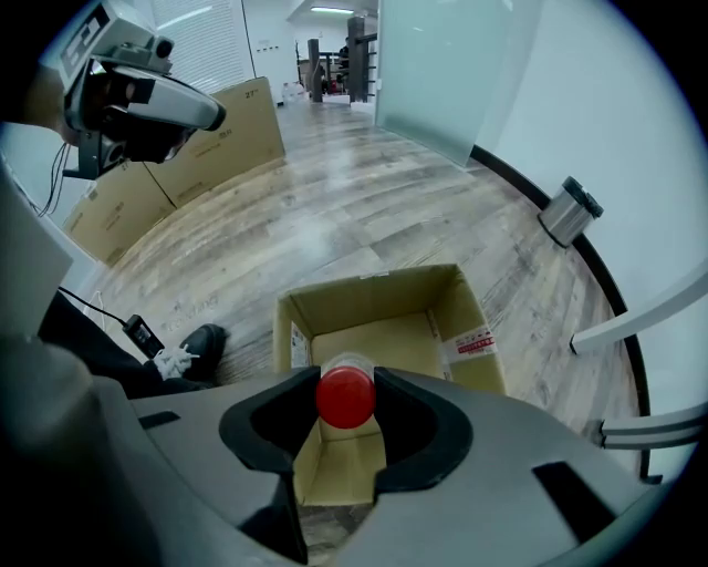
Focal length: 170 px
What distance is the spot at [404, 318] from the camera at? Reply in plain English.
Relative to the camera, the spot at [404, 318] sits at a depth of 36.0 cm.
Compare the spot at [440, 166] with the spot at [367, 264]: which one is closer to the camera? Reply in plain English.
The nearer to the camera, of the spot at [440, 166] and the spot at [367, 264], is the spot at [367, 264].
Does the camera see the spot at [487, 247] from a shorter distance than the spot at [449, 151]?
yes
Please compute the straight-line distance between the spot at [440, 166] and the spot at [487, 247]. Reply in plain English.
The direct distance between the spot at [440, 166] and the spot at [487, 247] works out to 56.9 cm.
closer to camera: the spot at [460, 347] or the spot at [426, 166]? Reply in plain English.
Between the spot at [426, 166] and the spot at [460, 347], the nearer to the camera turns out to be the spot at [460, 347].
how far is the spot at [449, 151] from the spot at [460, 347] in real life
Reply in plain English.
Measured point to point, the spot at [460, 347] and the spot at [449, 151] are 110.6 cm apart.
